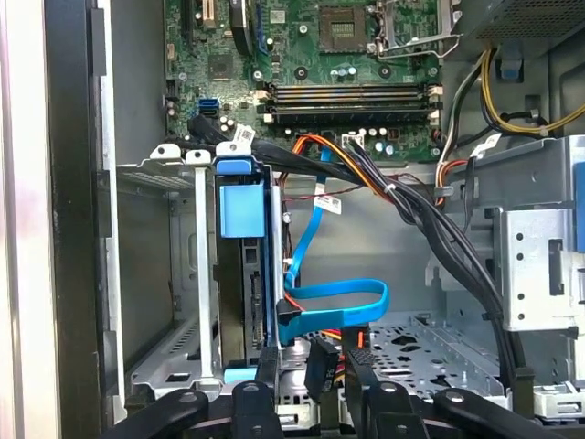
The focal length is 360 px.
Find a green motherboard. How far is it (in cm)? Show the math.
Pixel: (312, 43)
Opposite edges: (167, 81), (440, 81)
Span in pixels = 440 - 167 = 273 px
Actual span ≈ 24.0 cm
Depth = focal length * actual span / span in pixels = 360 * 24.0 / 273 = 31.6 cm
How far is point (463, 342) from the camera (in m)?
0.283
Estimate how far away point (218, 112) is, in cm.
31.9
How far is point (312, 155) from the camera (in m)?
0.301
